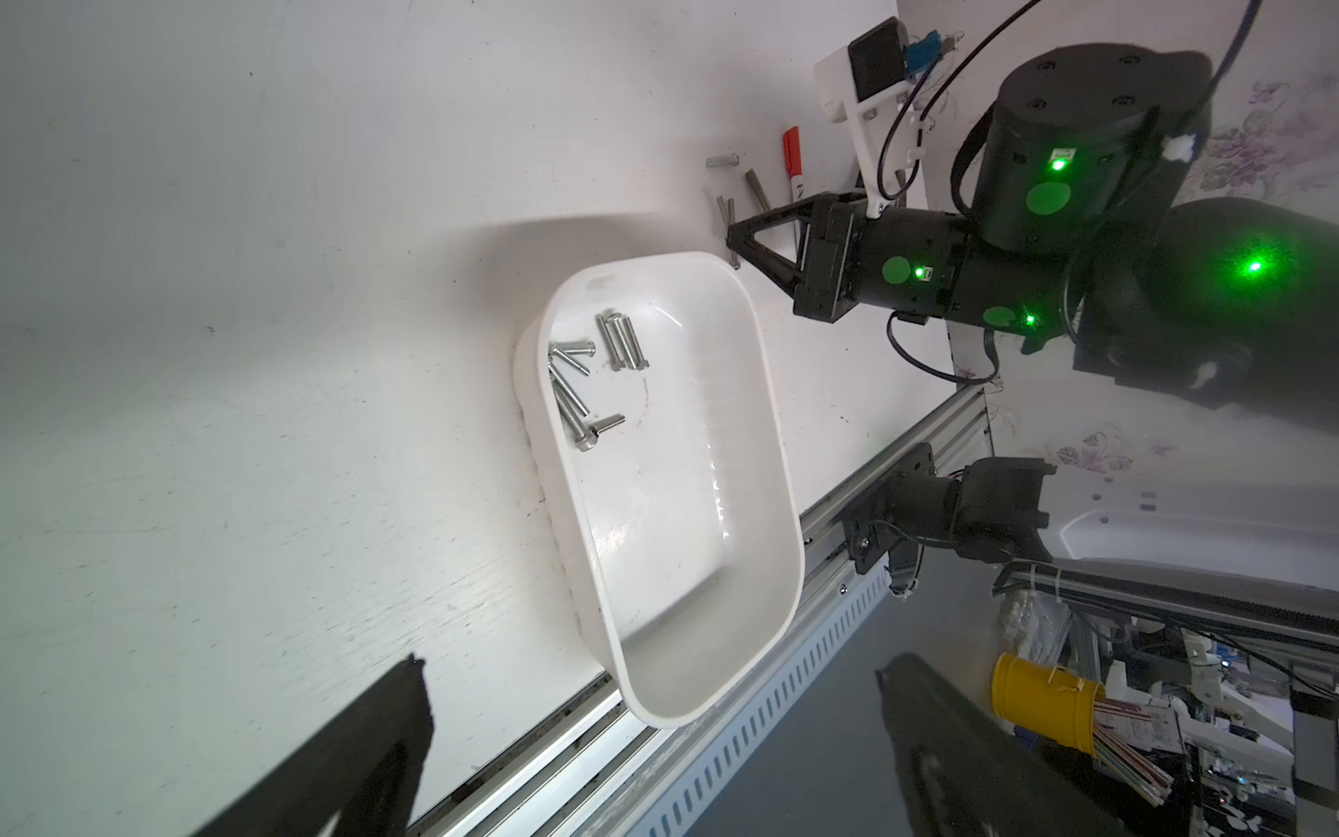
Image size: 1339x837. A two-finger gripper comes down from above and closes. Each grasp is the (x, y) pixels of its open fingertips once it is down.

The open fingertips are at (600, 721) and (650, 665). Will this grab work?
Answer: No

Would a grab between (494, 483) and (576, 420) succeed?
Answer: No

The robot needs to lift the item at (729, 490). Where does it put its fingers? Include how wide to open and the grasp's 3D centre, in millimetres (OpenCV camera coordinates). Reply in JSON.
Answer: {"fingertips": [[522, 571], [600, 501]], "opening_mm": 53, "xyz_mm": [-53, 61, 252]}

